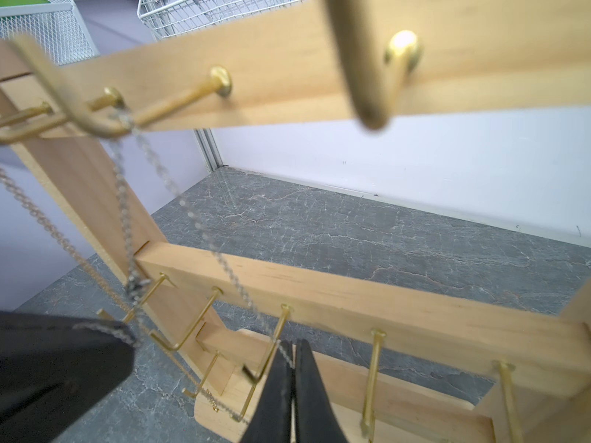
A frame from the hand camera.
the spot at pixel (17,268) distance to camera (centimetres): 43
the spot at pixel (120,214) distance to camera (centimetres): 14
the spot at pixel (344,265) distance to camera (centimetres): 35
the spot at pixel (18,214) distance to camera (centimetres): 42
the spot at pixel (258,409) distance to camera (centimetres): 6
the spot at pixel (282,248) distance to camera (centimetres): 40
real distance the spot at pixel (18,214) to the spot at pixel (282,248) (centimetres): 46
